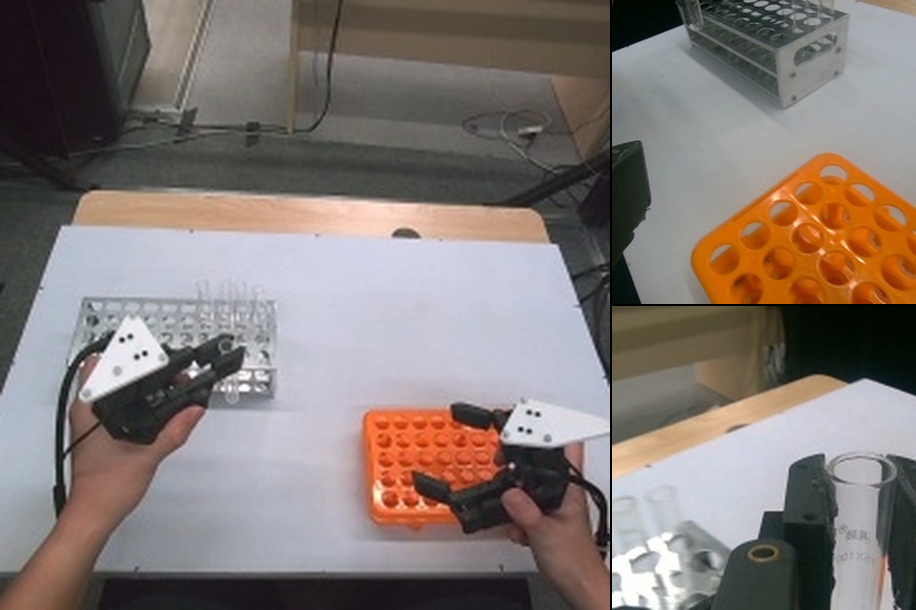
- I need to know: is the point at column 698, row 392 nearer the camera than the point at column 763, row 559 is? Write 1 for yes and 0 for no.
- 0
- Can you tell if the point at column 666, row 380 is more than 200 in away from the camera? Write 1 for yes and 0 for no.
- 0
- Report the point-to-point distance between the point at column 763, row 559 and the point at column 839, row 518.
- ~1.0 in
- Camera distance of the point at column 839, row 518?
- The camera is 3.5 in from the point at column 839, row 518.
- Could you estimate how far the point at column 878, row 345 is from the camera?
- Depth: 56.1 in.
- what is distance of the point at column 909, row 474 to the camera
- Somewhere near 3.7 in.
